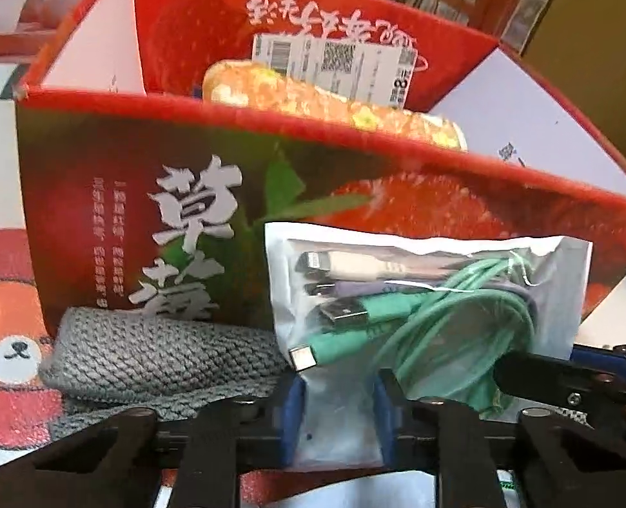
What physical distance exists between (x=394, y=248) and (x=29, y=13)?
51.0 centimetres

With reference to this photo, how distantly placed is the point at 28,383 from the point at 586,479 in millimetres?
198

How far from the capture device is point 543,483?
0.067 m

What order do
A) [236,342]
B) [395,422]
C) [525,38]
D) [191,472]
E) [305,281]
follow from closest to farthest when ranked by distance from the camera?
[191,472], [395,422], [305,281], [236,342], [525,38]

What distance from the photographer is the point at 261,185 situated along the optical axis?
14.4 cm

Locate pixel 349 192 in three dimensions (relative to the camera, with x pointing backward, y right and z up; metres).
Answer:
(-0.152, 0.011, 0.019)

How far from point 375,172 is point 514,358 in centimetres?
8.0

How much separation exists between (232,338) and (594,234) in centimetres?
16.3

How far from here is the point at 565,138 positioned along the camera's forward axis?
0.268 m

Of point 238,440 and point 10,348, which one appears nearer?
point 238,440

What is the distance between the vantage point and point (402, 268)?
0.462ft

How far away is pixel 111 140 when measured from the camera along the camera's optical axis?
123 mm

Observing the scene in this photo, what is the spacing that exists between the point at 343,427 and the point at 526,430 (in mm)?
72

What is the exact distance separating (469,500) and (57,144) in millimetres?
129

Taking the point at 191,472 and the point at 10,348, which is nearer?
the point at 191,472

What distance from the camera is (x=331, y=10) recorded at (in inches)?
11.96

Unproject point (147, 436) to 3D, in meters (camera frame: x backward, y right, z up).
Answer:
(-0.083, -0.031, -0.034)

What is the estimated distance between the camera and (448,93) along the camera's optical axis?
14.41 inches

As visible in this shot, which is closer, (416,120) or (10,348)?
(10,348)

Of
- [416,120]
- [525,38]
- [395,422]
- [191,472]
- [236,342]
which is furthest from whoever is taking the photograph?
[525,38]

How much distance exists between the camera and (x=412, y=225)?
16.8cm

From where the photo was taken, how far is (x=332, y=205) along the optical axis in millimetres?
155

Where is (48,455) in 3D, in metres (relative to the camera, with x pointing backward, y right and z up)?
(-0.071, -0.047, -0.035)
